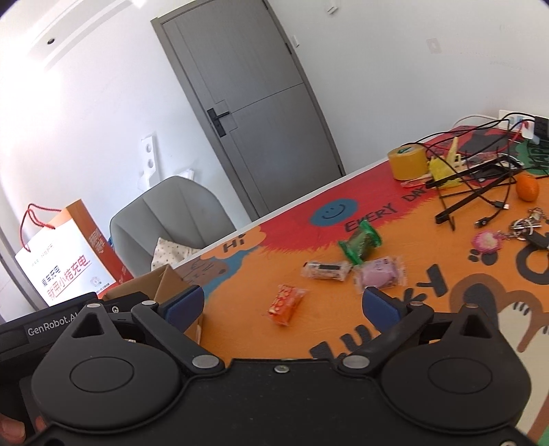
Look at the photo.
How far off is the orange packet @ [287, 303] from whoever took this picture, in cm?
~29.4cm

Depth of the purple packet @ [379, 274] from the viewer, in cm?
~26.2cm

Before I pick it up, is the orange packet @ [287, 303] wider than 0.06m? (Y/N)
N

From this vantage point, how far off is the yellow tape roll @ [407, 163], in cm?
~43.6cm

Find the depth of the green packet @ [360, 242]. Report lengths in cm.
~31.9cm

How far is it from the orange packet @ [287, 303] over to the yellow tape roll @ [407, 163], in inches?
~13.6in

